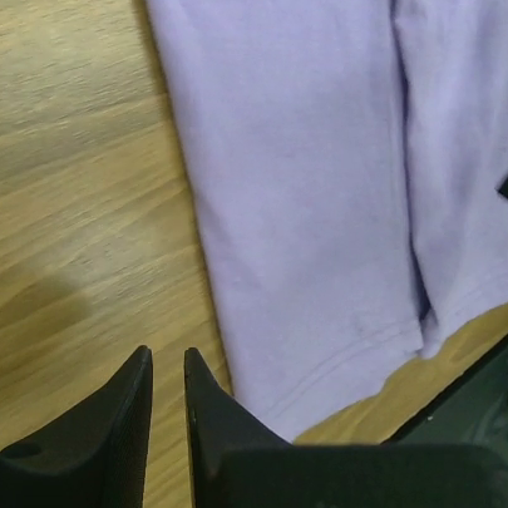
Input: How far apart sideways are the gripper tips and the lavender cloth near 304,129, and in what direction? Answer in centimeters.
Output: 5.7 right
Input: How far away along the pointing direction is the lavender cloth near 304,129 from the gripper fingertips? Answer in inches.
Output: 4.3
